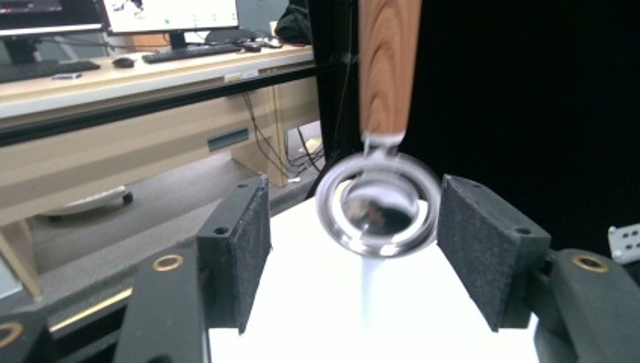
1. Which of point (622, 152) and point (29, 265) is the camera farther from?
Point (29, 265)
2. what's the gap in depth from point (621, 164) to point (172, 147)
0.593 m
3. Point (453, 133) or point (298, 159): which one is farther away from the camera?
Point (298, 159)
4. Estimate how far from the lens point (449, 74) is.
1.089 m
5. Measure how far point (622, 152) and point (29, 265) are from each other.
1.924 m
